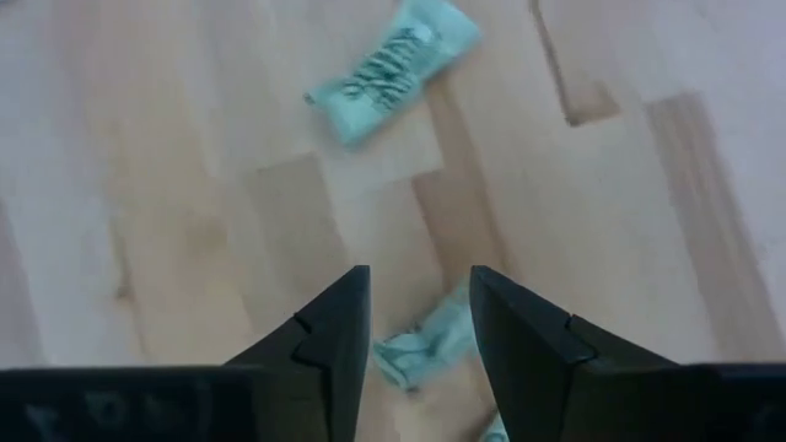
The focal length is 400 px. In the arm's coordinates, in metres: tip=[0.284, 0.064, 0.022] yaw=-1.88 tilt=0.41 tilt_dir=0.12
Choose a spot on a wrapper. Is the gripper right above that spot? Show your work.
Wrapper: at (424, 350)
Going straight down, the gripper lands at: (437, 272)
Gap right in the image ≈ -0.005 m
Gap up in the image ≈ -0.028 m
Image right, in the arm's axes = (cos(yaw), sin(yaw)) = (cos(-1.88), sin(-1.88)) = (-0.304, -0.953)
Image up, in the arm's axes = (-sin(yaw), cos(yaw)) = (0.953, -0.304)
Move = gap right × image right + gap up × image up = -0.005 × (-0.304, -0.953) + (-0.028) × (0.953, -0.304) = (-0.025, 0.013) m
Target = tip + move = (0.284, 0.064) + (-0.025, 0.013) = (0.259, 0.077) m
Distance to move = √((-0.025)² + 0.013²) = 0.028 m
Lined up (within 0.02 m)? 0.028 ≥ 0.02, so no
